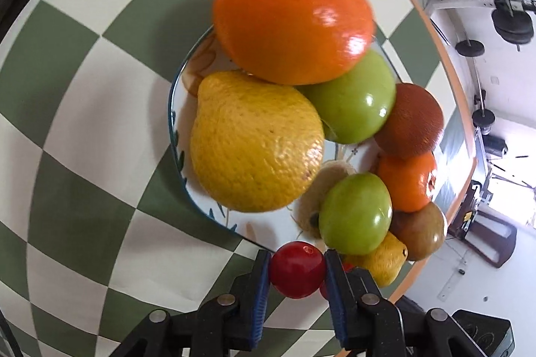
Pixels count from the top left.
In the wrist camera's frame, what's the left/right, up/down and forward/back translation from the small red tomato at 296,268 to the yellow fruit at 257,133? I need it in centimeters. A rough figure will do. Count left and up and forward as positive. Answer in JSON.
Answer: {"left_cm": 1, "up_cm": 6, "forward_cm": -4}
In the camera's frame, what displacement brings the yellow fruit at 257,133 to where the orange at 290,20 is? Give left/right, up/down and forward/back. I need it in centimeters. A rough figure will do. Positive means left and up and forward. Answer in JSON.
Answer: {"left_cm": -1, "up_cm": 3, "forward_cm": -2}
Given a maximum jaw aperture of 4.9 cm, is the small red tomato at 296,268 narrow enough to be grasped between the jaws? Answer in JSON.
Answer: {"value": true}
